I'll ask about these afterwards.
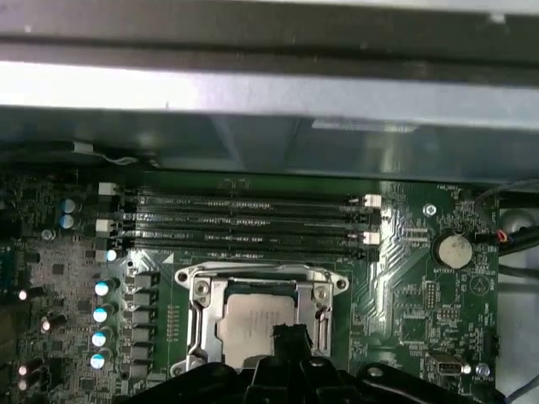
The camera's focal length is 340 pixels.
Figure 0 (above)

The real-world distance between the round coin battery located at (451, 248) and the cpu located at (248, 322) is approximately 12.6 cm.
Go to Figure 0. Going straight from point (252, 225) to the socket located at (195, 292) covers 5.1 cm.
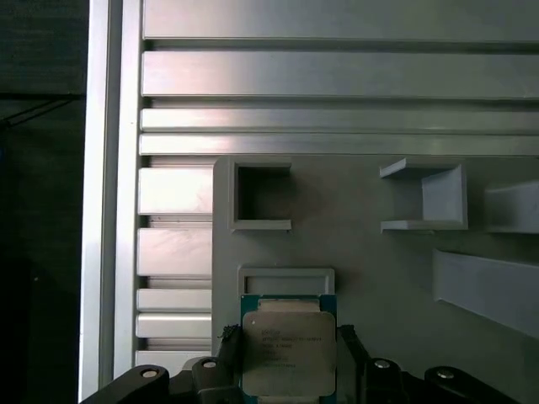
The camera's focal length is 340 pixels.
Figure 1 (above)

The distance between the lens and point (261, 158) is 18.1 cm.
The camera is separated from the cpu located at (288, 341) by 15.0 cm.
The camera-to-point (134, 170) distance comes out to 22.1 cm.
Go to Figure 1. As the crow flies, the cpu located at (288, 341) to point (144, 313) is 11.4 cm.
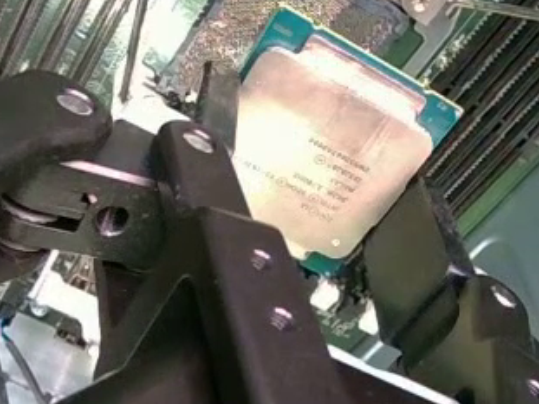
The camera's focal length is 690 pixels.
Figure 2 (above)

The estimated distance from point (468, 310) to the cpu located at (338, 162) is 4.4 cm.
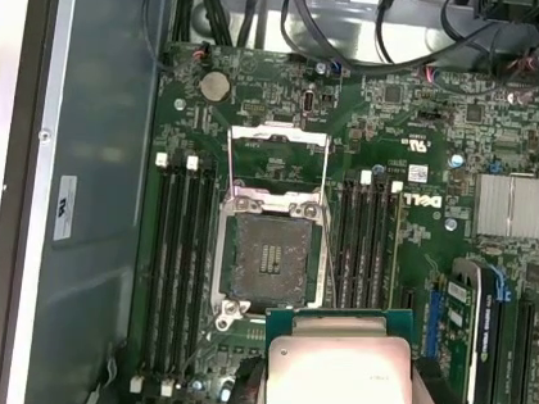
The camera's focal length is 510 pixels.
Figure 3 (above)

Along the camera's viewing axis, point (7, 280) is 20.8 cm out.
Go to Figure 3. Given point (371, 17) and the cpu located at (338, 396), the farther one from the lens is point (371, 17).
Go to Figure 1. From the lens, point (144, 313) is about 21.9 cm away.
